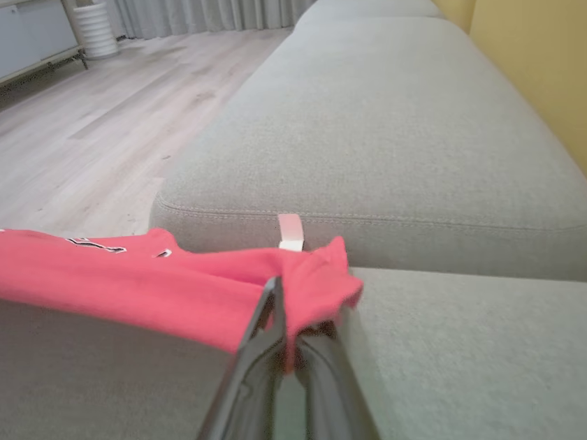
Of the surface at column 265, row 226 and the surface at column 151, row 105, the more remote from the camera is the surface at column 151, row 105.
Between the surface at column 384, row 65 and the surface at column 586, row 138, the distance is 0.371 m.
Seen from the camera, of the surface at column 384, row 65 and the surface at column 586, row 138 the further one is the surface at column 384, row 65.
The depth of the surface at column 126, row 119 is 1.667 m.
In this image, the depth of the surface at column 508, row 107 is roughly 0.536 m.
